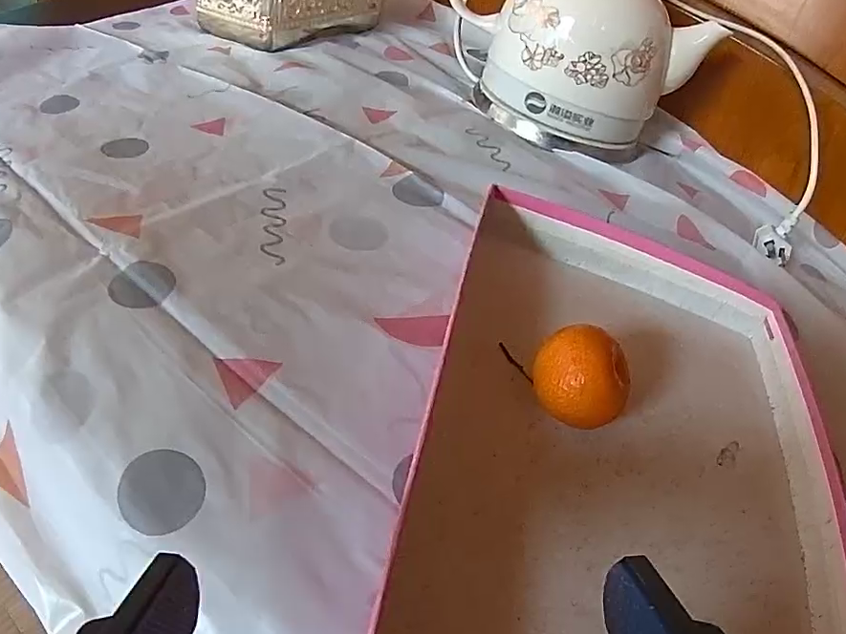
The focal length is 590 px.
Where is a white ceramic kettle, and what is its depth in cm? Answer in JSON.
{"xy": [587, 49], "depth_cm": 36.2}
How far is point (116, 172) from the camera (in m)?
0.29
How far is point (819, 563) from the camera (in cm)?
19.9
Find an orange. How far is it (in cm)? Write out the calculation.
Location: (582, 381)
Opposite edges: (568, 327), (593, 428)
Apparent size = √((593 − 568)² + (428 − 327)²) = 104 px
Real size ≈ 3.9 cm
Depth = focal length × real size ÷ apparent size = 590 × 3.9 ÷ 104 = 22.1 cm
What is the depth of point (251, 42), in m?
0.46
